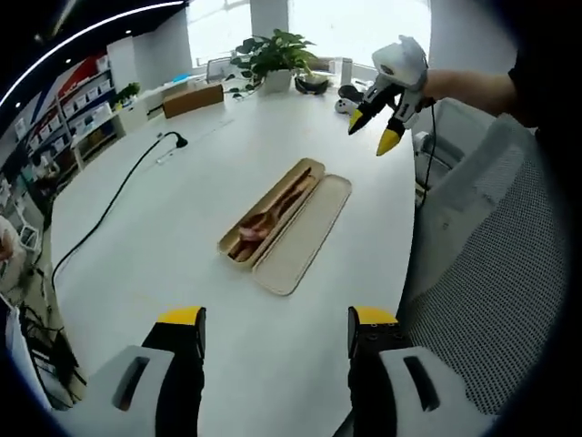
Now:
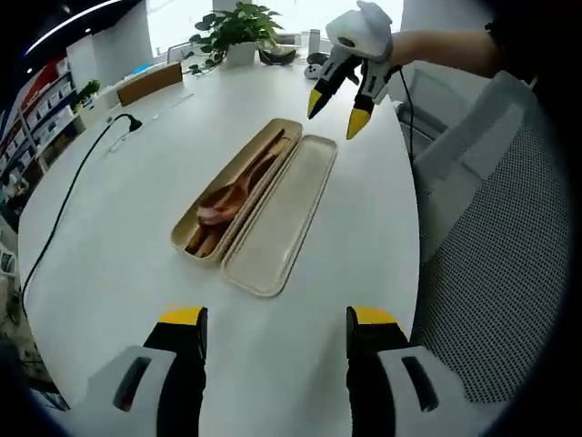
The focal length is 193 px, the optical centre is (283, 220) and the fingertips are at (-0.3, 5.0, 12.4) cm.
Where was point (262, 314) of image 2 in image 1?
[277, 310]
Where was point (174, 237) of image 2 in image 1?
[220, 245]
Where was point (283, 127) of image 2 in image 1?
[310, 165]
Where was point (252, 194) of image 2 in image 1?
[281, 220]
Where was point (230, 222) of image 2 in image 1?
[263, 240]
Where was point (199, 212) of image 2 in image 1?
[241, 230]
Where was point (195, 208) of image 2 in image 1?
[237, 227]
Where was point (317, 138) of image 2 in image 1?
[336, 177]
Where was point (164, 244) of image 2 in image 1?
[208, 250]
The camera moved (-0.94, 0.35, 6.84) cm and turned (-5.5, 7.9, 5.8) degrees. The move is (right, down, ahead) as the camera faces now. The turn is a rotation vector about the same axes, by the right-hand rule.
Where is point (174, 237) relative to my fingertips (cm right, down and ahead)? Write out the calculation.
Match in image 1: (220, 245)
Lens distortion: too large to triangulate
Depth by eye ≈ 15.6 cm
Right of the camera ≈ -9.9 cm
Down from the camera ≈ 1.5 cm
From the fingertips = (right, down, depth) - fingertips = (-9.9, 1.5, 15.6) - (-0.3, 5.0, 12.4) = (-9.6, -3.5, 3.2) cm
Would the fingertips close on that exact spot? no
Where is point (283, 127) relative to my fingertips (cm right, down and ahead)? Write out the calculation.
Match in image 1: (310, 165)
Lens distortion: too large to triangulate
Depth by eye ≈ 27.4 cm
Right of the camera ≈ 0.0 cm
Down from the camera ≈ -14.4 cm
From the fingertips = (right, down, depth) - fingertips = (0.0, -14.4, 27.4) - (-0.3, 5.0, 12.4) = (0.3, -19.4, 15.0) cm
Would the fingertips close on that exact spot? no
